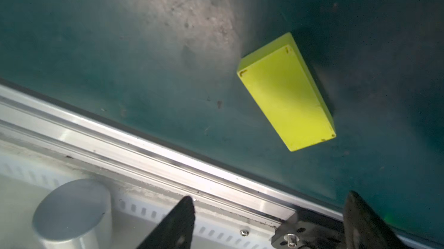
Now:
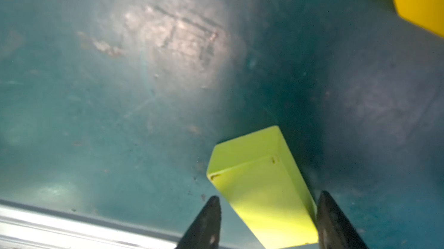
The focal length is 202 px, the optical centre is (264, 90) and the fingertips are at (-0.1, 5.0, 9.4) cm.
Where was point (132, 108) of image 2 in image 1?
[175, 6]
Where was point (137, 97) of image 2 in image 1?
out of view
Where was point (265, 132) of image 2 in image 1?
[281, 38]
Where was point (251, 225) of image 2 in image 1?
[271, 118]
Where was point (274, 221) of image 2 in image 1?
[292, 113]
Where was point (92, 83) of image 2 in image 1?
out of view
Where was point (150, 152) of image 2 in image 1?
[183, 53]
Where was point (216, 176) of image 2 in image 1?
[244, 71]
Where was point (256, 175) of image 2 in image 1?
[275, 66]
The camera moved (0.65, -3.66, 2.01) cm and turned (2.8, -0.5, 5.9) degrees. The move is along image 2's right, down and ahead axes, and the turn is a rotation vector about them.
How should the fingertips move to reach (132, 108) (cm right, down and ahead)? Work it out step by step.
Same point in image 1: (175, 6)
Lens distortion: small, but non-square pixels can throw off triangulation
Estimated depth: about 8.2 cm
Right of the camera = (x - centre x) * depth / focal length = (132 - 264) * 8.2 / 202 = -5.4 cm
Down from the camera = (y - centre y) * depth / focal length = (108 - 90) * 8.2 / 202 = 0.7 cm
From the fingertips = (right, down, depth) - fingertips = (-5.4, 0.7, 8.2) - (-0.1, 5.0, 9.4) = (-5.3, -4.3, -1.2) cm
Between the fingers? no
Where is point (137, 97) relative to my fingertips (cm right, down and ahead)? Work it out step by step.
Same point in image 1: out of view, so can't triangulate
Estimated depth: about 7.9 cm
Right of the camera = (x - centre x) * depth / focal length = (137 - 264) * 7.9 / 202 = -5.0 cm
Down from the camera = (y - centre y) * depth / focal length = (97 - 90) * 7.9 / 202 = 0.3 cm
From the fingertips = (right, down, depth) - fingertips = (-5.0, 0.3, 7.9) - (-0.1, 5.0, 9.4) = (-4.9, -4.7, -1.5) cm
Between the fingers? no
